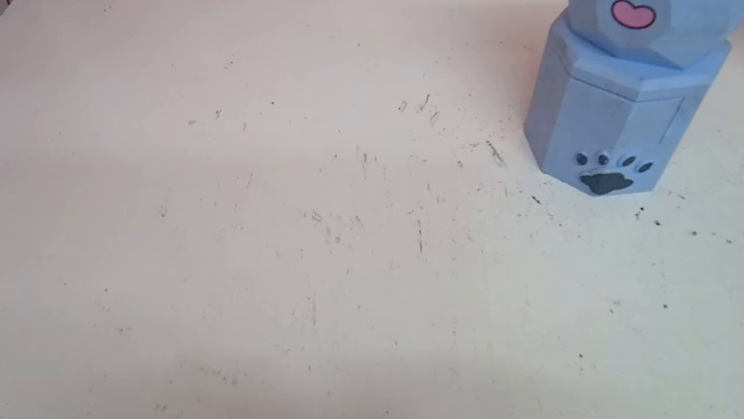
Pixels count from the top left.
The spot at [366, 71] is 0 centimeters above the table.
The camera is 17 centimeters above the table.
